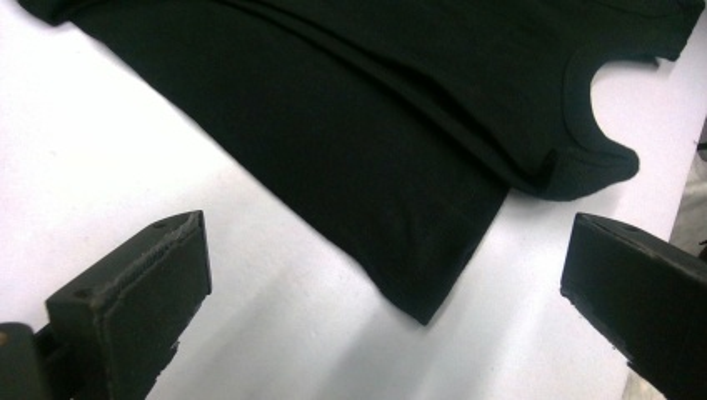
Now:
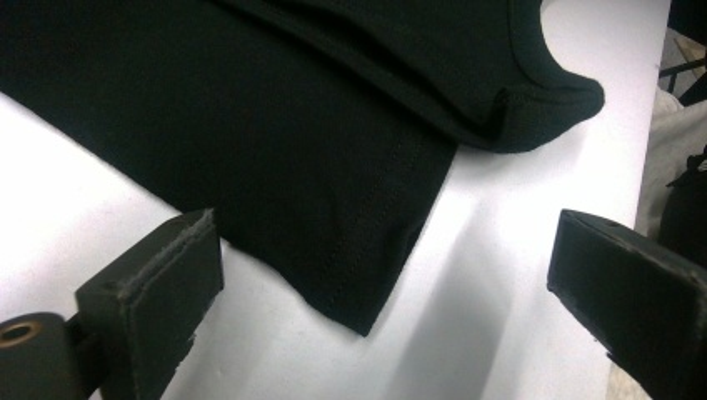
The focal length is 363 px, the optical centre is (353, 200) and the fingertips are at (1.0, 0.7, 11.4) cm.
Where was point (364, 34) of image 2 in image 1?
[443, 91]
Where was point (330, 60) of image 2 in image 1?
[414, 109]
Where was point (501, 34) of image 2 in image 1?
[555, 102]
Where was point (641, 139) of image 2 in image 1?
[673, 203]
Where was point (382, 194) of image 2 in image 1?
[447, 219]
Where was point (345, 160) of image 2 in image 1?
[419, 189]
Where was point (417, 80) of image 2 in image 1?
[482, 133]
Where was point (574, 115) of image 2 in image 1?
[610, 177]
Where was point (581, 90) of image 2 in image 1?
[618, 157]
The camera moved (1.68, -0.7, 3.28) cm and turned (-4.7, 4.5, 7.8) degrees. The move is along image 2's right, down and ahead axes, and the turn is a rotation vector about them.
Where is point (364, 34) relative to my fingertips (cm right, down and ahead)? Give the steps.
Match in image 1: (443, 91)
Lens distortion: small
With the camera's turn undone = (443, 91) rotated by (4.7, -4.5, -7.8) degrees = (398, 50)
Parallax in x = 398 - 364 = 34 px
Pixels from centre = 398 - 353 = 45 px
Depth = (focal length * move right - pixels from centre * move ahead) / parallax = (363 * 1.68 - 45 * 3.28) / 34 = (609.84 - 147.6) / 34 = 462.24 / 34 = 13.6 cm
Right of the camera = (x - centre x) * depth / focal length = (364 - 353) * 13.6 / 363 = 0.4 cm
Down from the camera = (y - centre y) * depth / focal length = (34 - 200) * 13.6 / 363 = -6.2 cm
From the fingertips = (right, down, depth) - fingertips = (0.4, -6.2, 13.6) - (1.0, 0.7, 11.4) = (-0.6, -6.9, 2.2) cm
Would closing now pinch that exact spot? no
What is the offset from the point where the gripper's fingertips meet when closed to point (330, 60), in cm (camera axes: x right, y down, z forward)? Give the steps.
Match in image 1: (414, 109)
Lens distortion: small
With the camera's turn undone = (414, 109) rotated by (4.7, -4.5, -7.8) degrees = (371, 72)
Parallax in x = 371 - 330 = 41 px
Pixels from centre = 371 - 353 = 18 px
Depth = (focal length * move right - pixels from centre * move ahead) / parallax = (363 * 1.68 - 18 * 3.28) / 41 = (609.84 - 59.04) / 41 = 550.8 / 41 = 13.4 cm
Right of the camera = (x - centre x) * depth / focal length = (330 - 353) * 13.4 / 363 = -0.8 cm
Down from the camera = (y - centre y) * depth / focal length = (60 - 200) * 13.4 / 363 = -5.2 cm
From the fingertips = (right, down, depth) - fingertips = (-0.8, -5.2, 13.4) - (1.0, 0.7, 11.4) = (-1.8, -5.9, 2.0) cm
Would closing now pinch that exact spot? no
